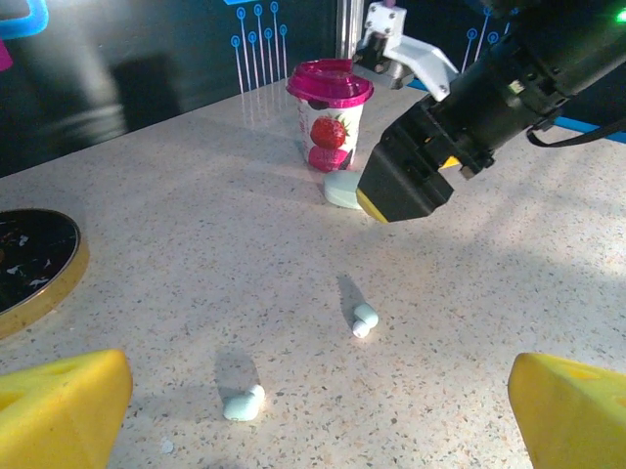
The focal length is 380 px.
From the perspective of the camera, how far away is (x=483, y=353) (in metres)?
0.273

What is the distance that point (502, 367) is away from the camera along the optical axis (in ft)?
0.866

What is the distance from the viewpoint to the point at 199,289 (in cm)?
32.0

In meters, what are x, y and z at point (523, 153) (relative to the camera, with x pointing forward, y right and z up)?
(0.505, 0.282, 0.107)

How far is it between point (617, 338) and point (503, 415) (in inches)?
4.80

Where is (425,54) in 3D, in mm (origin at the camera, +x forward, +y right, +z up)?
(261, 78, 124)

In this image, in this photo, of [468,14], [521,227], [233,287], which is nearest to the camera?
[233,287]

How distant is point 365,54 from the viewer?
26.7 centimetres

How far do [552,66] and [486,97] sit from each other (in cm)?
3.6

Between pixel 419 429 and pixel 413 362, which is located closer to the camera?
pixel 419 429

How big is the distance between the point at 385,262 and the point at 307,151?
7.49 inches

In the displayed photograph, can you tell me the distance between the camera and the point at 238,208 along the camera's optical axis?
1.343 feet

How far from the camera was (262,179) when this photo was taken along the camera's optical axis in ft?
1.494

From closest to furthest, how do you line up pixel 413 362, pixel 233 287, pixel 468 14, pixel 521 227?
pixel 413 362, pixel 233 287, pixel 521 227, pixel 468 14

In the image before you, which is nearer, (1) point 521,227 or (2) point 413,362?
(2) point 413,362

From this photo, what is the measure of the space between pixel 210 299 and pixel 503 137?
0.809 feet

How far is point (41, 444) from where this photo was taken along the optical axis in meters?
0.064

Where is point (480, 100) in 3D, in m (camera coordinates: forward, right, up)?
(0.236, 0.105, 0.084)

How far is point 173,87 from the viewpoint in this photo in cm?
58.2

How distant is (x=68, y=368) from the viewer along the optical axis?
0.079m

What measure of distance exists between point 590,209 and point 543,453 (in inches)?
16.52

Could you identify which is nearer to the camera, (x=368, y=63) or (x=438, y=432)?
(x=438, y=432)

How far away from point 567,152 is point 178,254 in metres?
0.509
